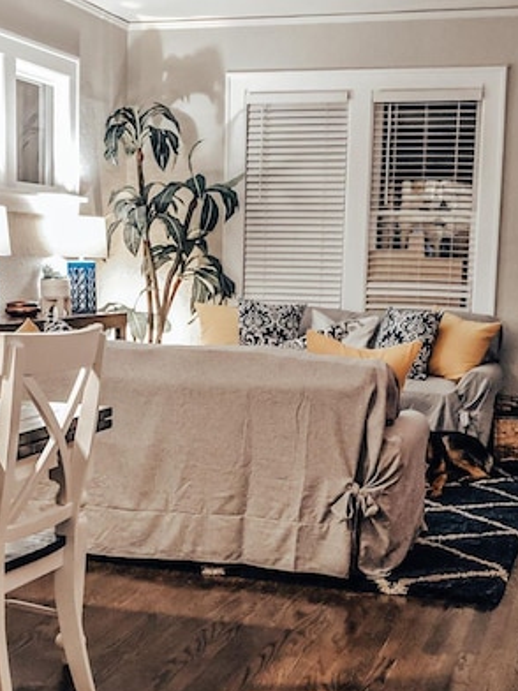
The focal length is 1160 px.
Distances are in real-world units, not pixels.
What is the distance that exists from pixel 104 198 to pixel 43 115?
80cm

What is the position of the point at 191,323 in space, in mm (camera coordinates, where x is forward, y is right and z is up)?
(7753, -454, 142)

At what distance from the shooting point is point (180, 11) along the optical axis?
743 centimetres

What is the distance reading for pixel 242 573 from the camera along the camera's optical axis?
13.8 ft

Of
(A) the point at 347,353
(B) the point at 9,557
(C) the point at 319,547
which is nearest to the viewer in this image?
(B) the point at 9,557

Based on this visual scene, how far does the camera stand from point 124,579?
4.09 metres

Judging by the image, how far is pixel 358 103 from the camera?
296 inches

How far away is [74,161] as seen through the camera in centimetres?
705

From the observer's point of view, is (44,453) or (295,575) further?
(295,575)

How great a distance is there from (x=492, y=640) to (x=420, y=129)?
14.7ft

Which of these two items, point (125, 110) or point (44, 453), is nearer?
point (44, 453)

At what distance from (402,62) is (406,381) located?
2200 mm

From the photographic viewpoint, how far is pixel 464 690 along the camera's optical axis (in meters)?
3.14

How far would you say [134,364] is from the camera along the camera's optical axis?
4.13m

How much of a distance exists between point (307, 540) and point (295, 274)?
3825 mm

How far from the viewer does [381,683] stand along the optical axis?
317 cm

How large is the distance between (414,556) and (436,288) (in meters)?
3.26

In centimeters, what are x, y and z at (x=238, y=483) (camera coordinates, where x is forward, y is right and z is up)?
(412, -7, -49)

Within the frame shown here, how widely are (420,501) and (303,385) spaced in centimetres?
76

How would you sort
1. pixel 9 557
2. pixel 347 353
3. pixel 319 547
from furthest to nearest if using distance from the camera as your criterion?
pixel 347 353 > pixel 319 547 > pixel 9 557

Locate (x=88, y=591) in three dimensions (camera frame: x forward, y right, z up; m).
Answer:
(3.92, -0.58, -0.84)

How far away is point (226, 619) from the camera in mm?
3663

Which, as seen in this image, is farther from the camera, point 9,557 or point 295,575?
point 295,575
